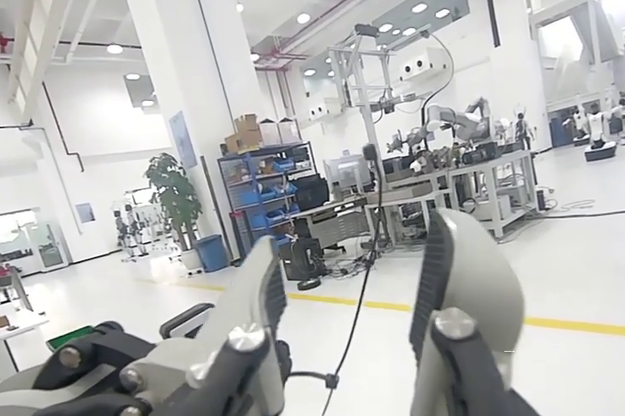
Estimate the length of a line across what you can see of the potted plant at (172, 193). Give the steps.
Physical size ≈ 128.8 cm
Edge pixels: (152, 158), (196, 235)
Size in pixels = √((196 - 152)² + (235 - 158)²) = 89 px
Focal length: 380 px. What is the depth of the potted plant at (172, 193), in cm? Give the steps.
Distance = focal length · physical size / size in pixels = 380 · 128.8 / 89 = 549.9 cm
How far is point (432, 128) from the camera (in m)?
3.843
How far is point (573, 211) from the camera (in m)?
4.081
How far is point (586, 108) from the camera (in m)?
6.062
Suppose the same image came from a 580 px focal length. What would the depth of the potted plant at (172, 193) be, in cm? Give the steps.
Distance = focal length · physical size / size in pixels = 580 · 128.8 / 89 = 839.4 cm
